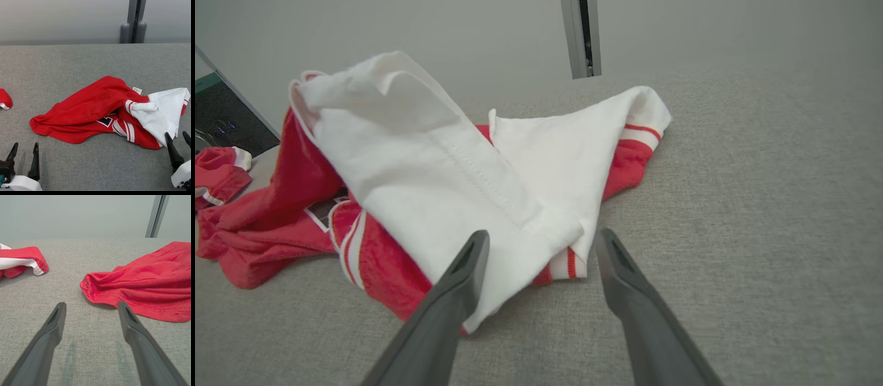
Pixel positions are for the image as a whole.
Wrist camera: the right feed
Question: Going by depth from the camera, is the white sleeve panel at pixel <453, 176> the nearer one relative to point <625, 66>?
Answer: Yes

Question: Going by depth from the camera, is point <708, 175> the nearer one relative to point <748, 304>?
Answer: No

Question: Going by depth from the camera, is point <674, 193> the nearer one relative to point <460, 132>?
Answer: No

Question: Please give distance of point <625, 66> from the white sleeve panel at pixel <453, 176>. Report lengths in cm. Number only.
Answer: 59.1

Question: Based on this photo, what's the distance between point <708, 175> and point <777, 172>, in cm? Number only.
Answer: 3.6

Question: Can you measure point <460, 132> to point <748, 304>, in cm? Number only.
Answer: 14.5

Question: 6 cm: is point <777, 172> farther than that from the camera?
Answer: Yes

